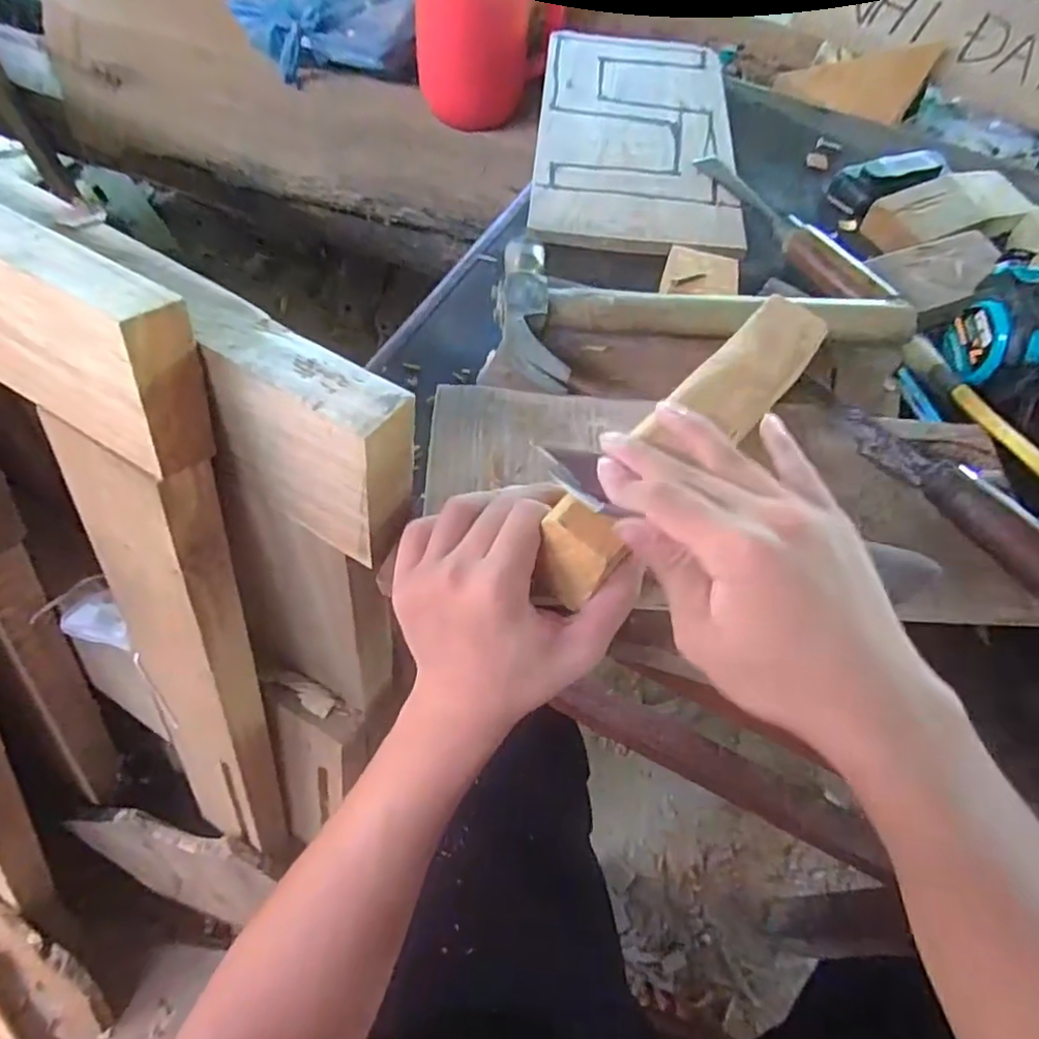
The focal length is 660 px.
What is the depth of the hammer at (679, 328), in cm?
43.4
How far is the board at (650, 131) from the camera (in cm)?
59.8
